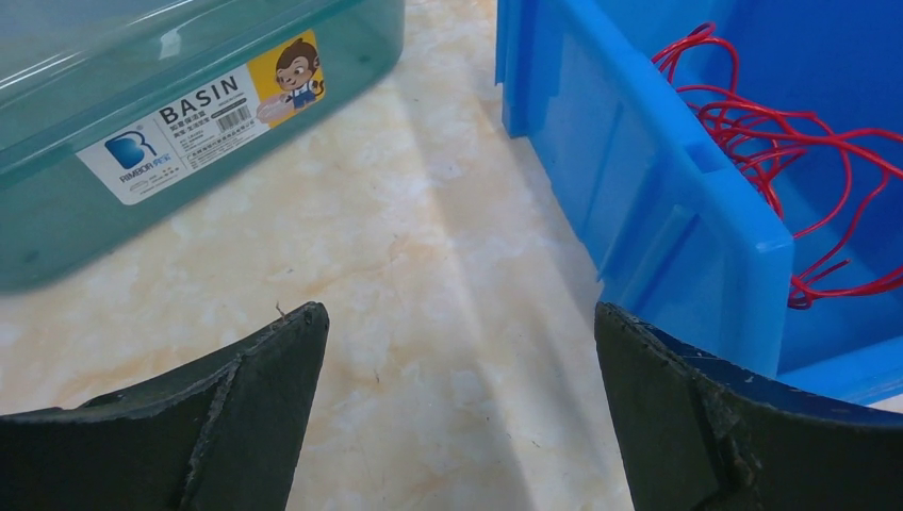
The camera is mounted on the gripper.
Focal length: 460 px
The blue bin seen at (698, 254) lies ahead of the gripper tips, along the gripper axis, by 0.6cm.
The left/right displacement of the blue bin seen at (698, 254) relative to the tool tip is 7.0cm right.
